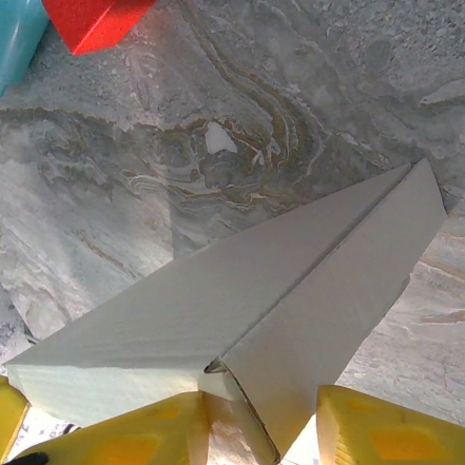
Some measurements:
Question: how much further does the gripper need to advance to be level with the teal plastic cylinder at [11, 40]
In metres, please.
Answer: 0.210 metres

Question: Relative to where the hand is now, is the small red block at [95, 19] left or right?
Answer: left

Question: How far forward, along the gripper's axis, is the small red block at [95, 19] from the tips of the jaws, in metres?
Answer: 0.150 metres

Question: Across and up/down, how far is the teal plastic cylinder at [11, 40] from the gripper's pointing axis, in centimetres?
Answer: 15.1 centimetres left / 8.2 centimetres up

